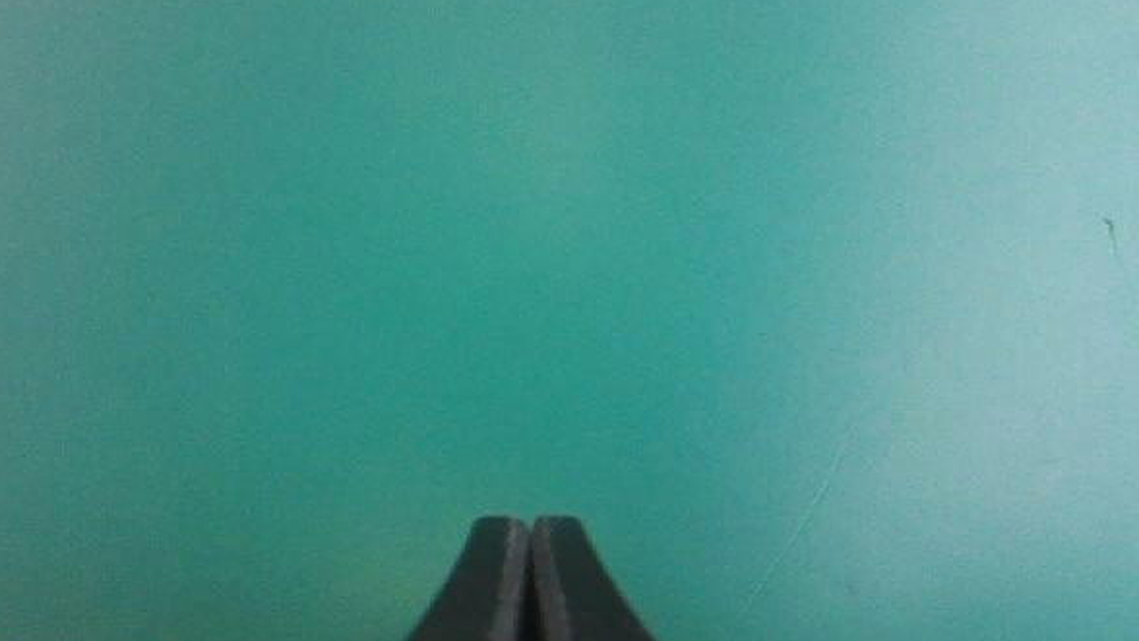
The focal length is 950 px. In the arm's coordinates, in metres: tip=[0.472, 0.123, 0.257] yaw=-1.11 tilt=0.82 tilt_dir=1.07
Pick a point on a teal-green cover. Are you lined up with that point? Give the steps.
Teal-green cover: at (677, 225)
Going straight down, the gripper lands at: (846, 605)
Offset right in the picture ≈ -0.046 m
Offset up in the picture ≈ 0.122 m
Picture right, in the arm's axes = (cos(yaw), sin(yaw)) = (cos(-1.11), sin(-1.11)) = (0.445, -0.896)
Picture up, in the arm's axes = (-sin(yaw), cos(yaw)) = (0.896, 0.445)
Move = offset right * picture right + offset up * picture up = -0.046 * (0.445, -0.896) + 0.122 * (0.896, 0.445) = (0.089, 0.096) m
New position = tip + move = (0.472, 0.123) + (0.089, 0.096) = (0.561, 0.219) m
Length of the move = sqrt(0.089^2 + 0.096^2) = 0.131 m
Lined up (within 0.02 m)? 0.131 >= 0.02, so no
